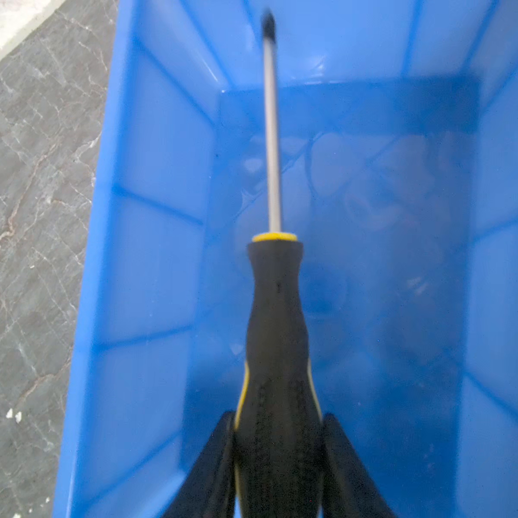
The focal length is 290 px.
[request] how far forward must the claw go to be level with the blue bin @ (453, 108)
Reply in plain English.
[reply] That'd be 69 millimetres.
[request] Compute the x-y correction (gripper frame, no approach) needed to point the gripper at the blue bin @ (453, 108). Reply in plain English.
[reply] In the gripper's frame, pointing the fingers straight at the blue bin @ (453, 108) calls for a shift of 72 millimetres right and 85 millimetres up.
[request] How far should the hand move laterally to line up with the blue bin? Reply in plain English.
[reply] I'd say 72 millimetres right.
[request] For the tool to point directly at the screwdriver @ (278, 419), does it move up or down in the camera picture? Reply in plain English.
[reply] Shift up, then it points at the screwdriver @ (278, 419).
